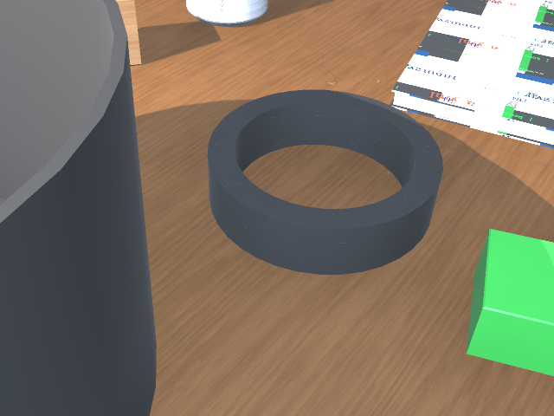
Of the spot at (496, 16) and the spot at (53, 85), which has the smaller depth?
the spot at (53, 85)

Of the spot at (124, 107) and the spot at (366, 224), which has the smaller depth?
the spot at (124, 107)

Of the spot at (116, 12) and the spot at (404, 121), which has the smaller depth?
the spot at (116, 12)

